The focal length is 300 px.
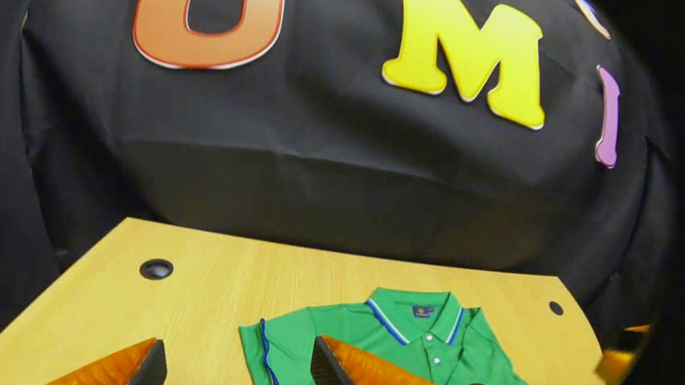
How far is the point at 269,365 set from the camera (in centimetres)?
27.3

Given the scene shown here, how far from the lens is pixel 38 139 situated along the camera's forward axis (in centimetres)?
35.8

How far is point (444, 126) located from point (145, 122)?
20.44 inches

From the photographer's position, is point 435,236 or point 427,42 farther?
point 435,236

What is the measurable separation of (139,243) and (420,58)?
24.04 inches

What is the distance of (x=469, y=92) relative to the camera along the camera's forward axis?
485 millimetres

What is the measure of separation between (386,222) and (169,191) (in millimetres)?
407

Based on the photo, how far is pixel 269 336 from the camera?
317 mm

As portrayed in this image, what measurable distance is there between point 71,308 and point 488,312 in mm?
657

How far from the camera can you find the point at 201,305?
1.093 ft

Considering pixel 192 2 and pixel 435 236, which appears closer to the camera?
pixel 192 2

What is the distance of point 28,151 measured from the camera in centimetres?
34.5

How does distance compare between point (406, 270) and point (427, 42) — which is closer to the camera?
point (427, 42)

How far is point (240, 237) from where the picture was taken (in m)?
0.523

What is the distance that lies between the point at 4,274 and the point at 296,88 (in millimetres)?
743

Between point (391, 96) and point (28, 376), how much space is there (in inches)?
26.00

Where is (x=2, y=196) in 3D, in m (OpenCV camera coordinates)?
(-0.635, -0.021, 0.291)

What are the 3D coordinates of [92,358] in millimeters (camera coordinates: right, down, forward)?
(-250, 201, 184)

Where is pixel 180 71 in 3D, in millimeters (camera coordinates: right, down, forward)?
(-249, -244, 414)

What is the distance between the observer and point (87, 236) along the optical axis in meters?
0.481

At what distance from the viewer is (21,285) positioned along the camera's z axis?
1.105 feet
